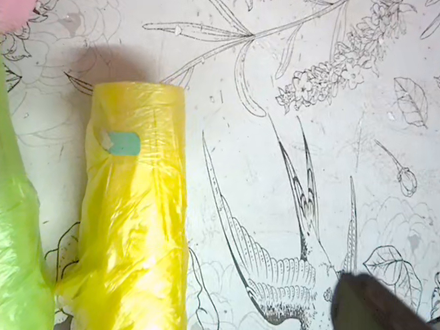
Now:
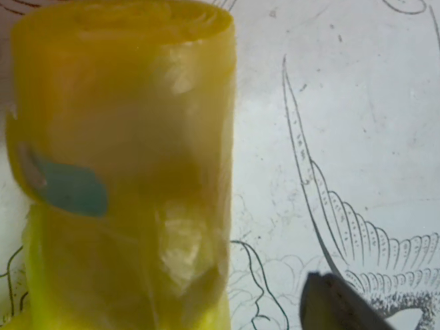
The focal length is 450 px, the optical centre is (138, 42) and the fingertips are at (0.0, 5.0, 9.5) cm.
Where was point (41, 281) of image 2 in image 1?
[105, 196]
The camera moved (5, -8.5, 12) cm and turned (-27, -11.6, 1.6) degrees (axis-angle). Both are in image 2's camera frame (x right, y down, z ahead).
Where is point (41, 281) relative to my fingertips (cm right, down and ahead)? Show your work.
In image 1: (105, 196)
Lens distortion: small
Corrected for the turn = (105, 196) rotated by (27, 11.6, -1.6) degrees = (199, -23)
Disparity in y = -23 - 281 = -304 px
Pixels from centre = -23 - 42 = -65 px
Depth = (focal length · move down - pixels from centre · move ahead) / disparity = (450 · (-8.5) - (-65) · 12) / (-304) = (-3825 - (-780)) / (-304) = -3045 / (-304) = 10.0 cm
Right of the camera ≈ -2.2 cm
Down from the camera ≈ 5.0 cm
Offset = (right, down, depth) - fingertips = (-2.2, 5.0, 10.0) - (0.0, 5.0, 9.5) = (-2.2, 0.0, 0.5) cm
If I closed now, would that point be between the fingertips? maybe
